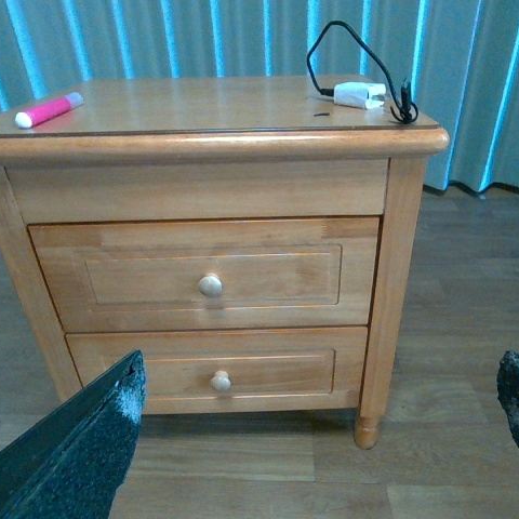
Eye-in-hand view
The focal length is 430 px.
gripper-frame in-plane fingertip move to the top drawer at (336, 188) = right: 49 millimeters / down: 80 millimeters
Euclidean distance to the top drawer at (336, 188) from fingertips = 349 millimeters
